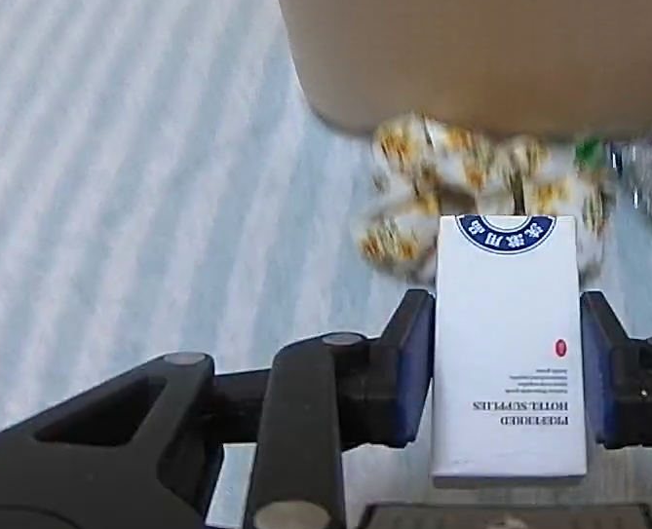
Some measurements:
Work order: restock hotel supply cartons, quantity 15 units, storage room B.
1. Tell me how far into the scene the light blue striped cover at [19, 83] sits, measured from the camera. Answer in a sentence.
The light blue striped cover at [19, 83] lies at roughly 32.0 cm from the camera.
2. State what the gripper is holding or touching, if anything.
The gripper has a white box with printed text between its jaws.
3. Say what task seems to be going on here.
The gripper seems to be picking up or placing an item on a striped surface, near some other objects.
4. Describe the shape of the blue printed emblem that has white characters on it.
The blue emblem is a curved band, like part of a ring.
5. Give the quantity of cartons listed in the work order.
The work order lists a quantity of 15 units.
